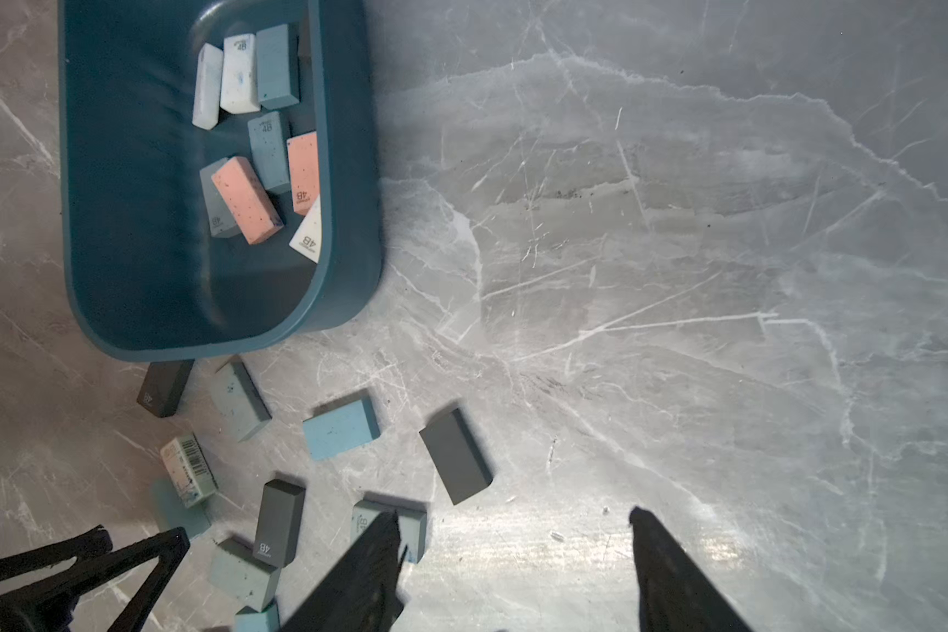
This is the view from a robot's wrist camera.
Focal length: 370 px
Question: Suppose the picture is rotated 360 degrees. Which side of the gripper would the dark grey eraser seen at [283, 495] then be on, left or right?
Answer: Left

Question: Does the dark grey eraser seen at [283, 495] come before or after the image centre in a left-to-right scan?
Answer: Before

